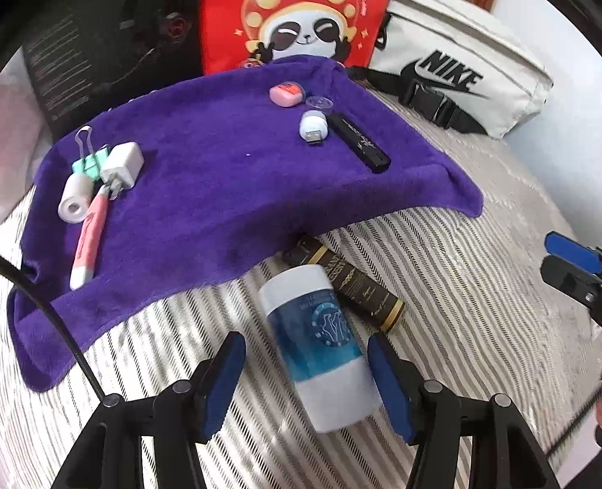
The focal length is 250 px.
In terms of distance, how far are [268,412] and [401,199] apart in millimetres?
161

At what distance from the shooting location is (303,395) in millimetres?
97

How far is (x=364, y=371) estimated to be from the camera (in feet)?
0.317

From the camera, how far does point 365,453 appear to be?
98 mm

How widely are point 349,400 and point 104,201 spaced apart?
20.7cm

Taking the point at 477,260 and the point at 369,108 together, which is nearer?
the point at 477,260

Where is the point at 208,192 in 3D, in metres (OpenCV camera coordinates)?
(-0.066, -0.038, 0.170)

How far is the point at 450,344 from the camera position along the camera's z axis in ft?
0.442

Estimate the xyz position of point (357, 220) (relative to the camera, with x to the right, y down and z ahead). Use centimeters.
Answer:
(3.9, -1.7, 17.2)

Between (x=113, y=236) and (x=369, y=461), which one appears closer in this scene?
(x=369, y=461)

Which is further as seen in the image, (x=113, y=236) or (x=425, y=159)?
(x=425, y=159)

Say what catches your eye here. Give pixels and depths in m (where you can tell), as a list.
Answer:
- pink pen (90,239): 0.130 m
- white charger (124,164): 0.150 m
- white roll (75,194)
- black stick (359,145): 0.199 m
- purple towel (211,192): 0.170 m
- small white plug (314,125): 0.195 m

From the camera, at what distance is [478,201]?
0.186m

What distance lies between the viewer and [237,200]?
6.64 inches

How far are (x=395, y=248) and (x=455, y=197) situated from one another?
8.1cm

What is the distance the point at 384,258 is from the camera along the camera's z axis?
0.162 meters

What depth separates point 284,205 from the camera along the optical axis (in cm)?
12.7

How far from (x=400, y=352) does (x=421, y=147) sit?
0.159 metres
